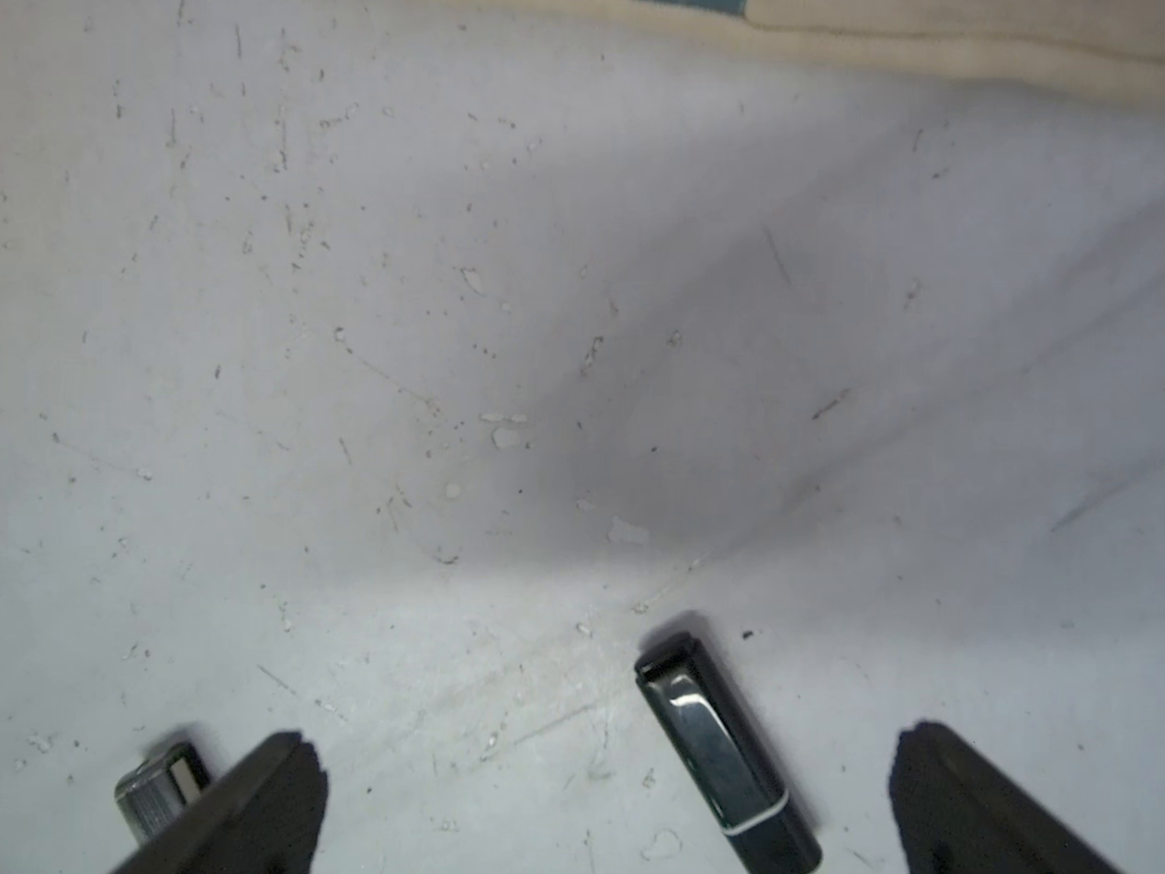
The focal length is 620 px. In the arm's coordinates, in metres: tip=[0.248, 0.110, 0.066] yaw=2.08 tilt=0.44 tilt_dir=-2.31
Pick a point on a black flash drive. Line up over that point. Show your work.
Black flash drive: pixel (681, 683)
Where the gripper would land: (637, 627)
Error right in the image ≈ 0.010 m
Error up in the image ≈ -0.008 m
Image right, in the arm's axes = (cos(yaw), sin(yaw)) = (cos(2.08), sin(2.08)) = (-0.487, 0.873)
Image up, in the arm's axes = (-sin(yaw), cos(yaw)) = (-0.873, -0.487)
Move = error right * image right + error up * image up = 0.010 * (-0.487, 0.873) + (-0.008) * (-0.873, -0.487) = (0.002, 0.013) m
Target = tip + move = (0.248, 0.110) + (0.002, 0.013) = (0.250, 0.123) m
Distance to move = sqrt(0.002^2 + 0.013^2) = 0.013 m
Already lined up (within 0.02 m)? 0.013 < 0.02, so yes
